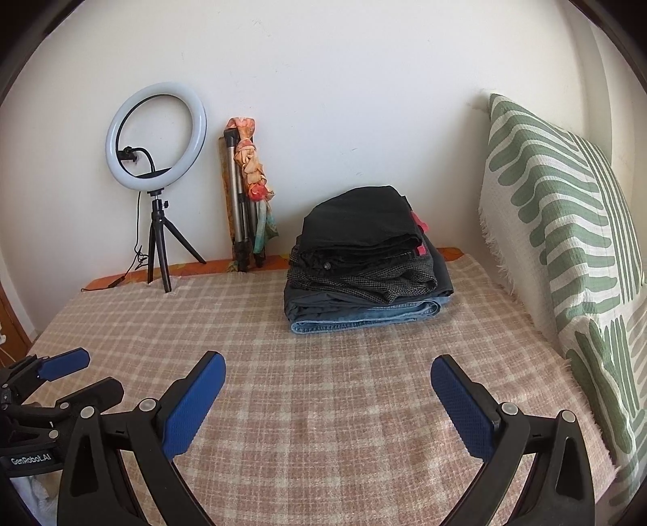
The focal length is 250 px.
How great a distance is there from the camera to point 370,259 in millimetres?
328

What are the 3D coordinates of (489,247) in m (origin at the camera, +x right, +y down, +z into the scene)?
(0.354, -0.073, 0.456)

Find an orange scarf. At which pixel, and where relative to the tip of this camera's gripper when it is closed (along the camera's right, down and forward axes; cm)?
[251, 166], offset (-14.1, -25.0, 28.9)

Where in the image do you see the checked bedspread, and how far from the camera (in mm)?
(323, 384), 276 mm

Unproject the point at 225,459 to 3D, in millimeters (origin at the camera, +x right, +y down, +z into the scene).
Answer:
(-103, 182, 190)

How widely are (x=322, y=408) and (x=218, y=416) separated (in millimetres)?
121

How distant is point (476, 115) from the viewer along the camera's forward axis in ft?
1.354

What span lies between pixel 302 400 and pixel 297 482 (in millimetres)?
98

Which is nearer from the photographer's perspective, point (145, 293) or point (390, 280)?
point (390, 280)

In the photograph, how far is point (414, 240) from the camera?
30.5 cm

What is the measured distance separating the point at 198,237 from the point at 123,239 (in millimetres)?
270

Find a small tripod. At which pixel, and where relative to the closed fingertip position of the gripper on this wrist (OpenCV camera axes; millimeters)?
(155, 133), offset (-399, -379, 273)

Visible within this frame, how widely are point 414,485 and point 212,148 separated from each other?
0.646 metres

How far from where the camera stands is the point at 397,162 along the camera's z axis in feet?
1.590

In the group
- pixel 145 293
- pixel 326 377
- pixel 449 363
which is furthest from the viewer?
pixel 145 293

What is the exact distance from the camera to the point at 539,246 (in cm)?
34.3

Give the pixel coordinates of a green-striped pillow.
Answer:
(566, 226)

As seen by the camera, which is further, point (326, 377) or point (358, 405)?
point (326, 377)

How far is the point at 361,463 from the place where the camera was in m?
0.190

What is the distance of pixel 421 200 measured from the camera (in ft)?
1.745

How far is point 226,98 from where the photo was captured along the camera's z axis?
390mm
